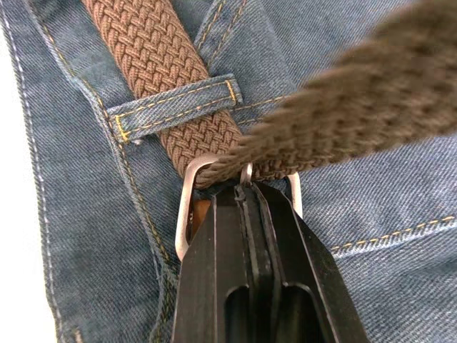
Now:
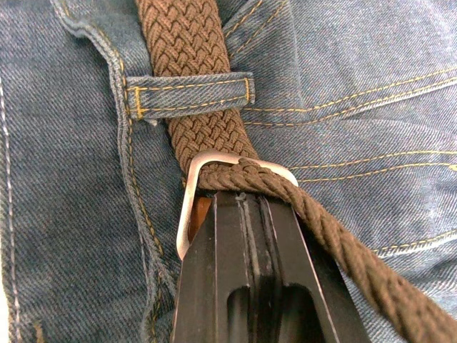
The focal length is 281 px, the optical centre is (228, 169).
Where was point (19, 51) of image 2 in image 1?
[45, 115]
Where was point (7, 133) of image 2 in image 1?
[42, 180]
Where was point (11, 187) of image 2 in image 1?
[47, 221]
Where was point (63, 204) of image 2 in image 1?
[86, 228]
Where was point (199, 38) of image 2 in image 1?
[169, 56]
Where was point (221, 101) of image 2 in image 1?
[197, 108]
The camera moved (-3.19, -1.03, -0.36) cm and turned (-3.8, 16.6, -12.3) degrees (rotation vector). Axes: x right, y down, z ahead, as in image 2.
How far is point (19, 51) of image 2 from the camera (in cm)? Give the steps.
Same point in image 1: (45, 115)
Lens distortion: small
With the camera's turn undone = (45, 115) rotated by (3.8, -16.6, 12.3) degrees = (-84, 16)
Disparity in x = -84 - 19 = -103 px
Pixels from centre = -84 - 228 = -312 px
Depth = (focal length * move right - pixels from centre * move ahead) / disparity = (281 * (-3.19) - (-312) * (-0.36)) / (-103) = (-896.39 - 112.32) / (-103) = -1008.71 / (-103) = 9.8 cm
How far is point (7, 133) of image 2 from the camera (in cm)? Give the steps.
Same point in image 1: (42, 180)
Lens distortion: small
With the camera's turn undone = (42, 180) rotated by (3.8, -16.6, 12.3) degrees = (-104, 99)
Disparity in x = -104 - 7 = -111 px
Pixels from centre = -104 - 228 = -332 px
Depth = (focal length * move right - pixels from centre * move ahead) / disparity = (281 * (-3.19) - (-332) * (-0.36)) / (-111) = (-896.39 - 119.52) / (-111) = -1015.91 / (-111) = 9.2 cm
